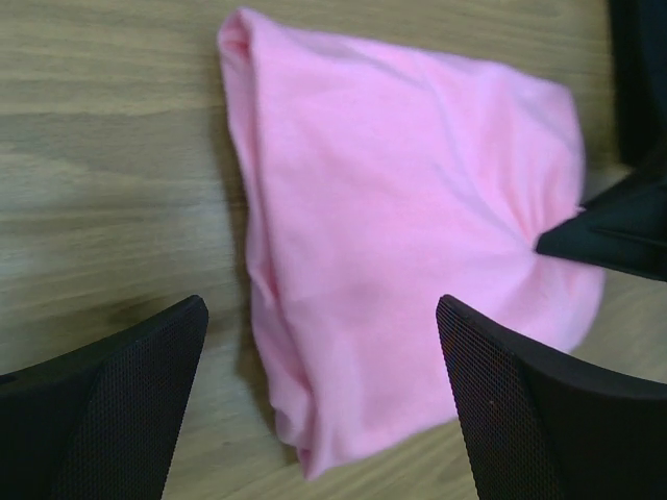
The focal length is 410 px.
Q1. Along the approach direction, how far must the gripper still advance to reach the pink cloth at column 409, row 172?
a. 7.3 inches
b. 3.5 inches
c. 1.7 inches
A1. b.

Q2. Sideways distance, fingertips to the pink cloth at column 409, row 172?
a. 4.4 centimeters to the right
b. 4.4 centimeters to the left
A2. a.

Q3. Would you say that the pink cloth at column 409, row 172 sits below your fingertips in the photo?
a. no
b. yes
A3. a.

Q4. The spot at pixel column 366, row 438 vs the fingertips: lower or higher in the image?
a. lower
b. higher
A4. a.

